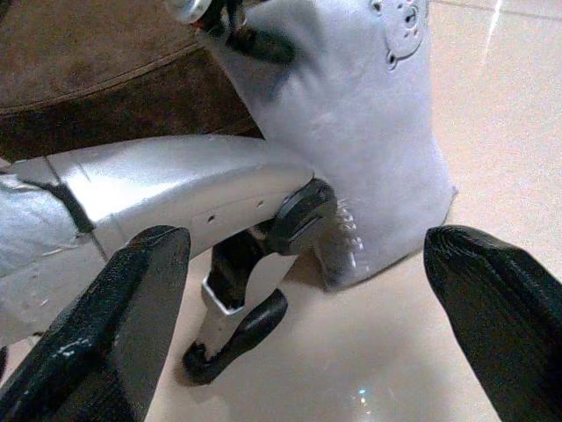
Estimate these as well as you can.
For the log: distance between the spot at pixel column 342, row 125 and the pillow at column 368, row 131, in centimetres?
3.1 cm

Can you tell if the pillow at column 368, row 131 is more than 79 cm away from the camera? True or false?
false

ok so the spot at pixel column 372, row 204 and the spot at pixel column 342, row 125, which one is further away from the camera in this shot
the spot at pixel column 372, row 204

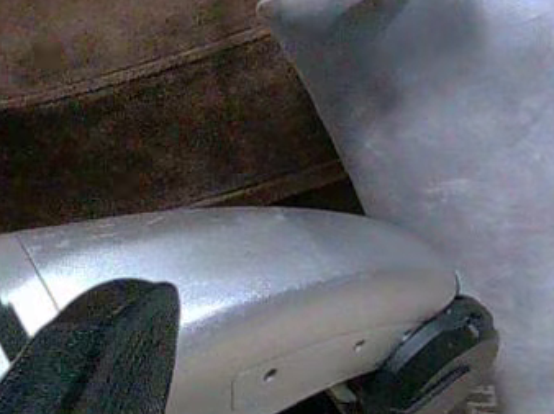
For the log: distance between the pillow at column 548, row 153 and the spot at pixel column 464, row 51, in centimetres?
7.6 cm

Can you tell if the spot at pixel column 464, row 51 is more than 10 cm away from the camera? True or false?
true

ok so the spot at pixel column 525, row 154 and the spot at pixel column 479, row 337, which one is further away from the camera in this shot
the spot at pixel column 525, row 154

